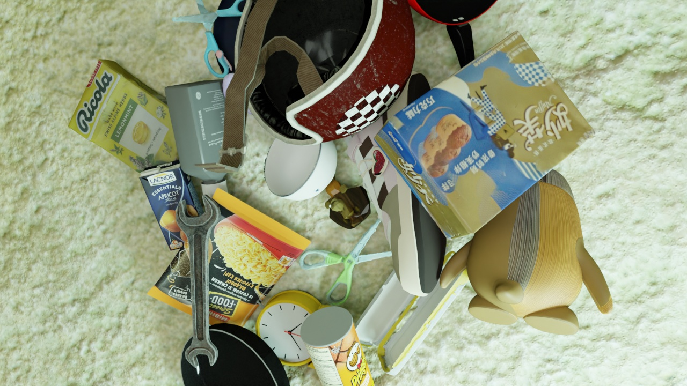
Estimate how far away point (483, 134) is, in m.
0.542
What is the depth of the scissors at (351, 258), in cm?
74.0
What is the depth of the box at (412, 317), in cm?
71.4
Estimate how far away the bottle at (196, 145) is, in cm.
71.1
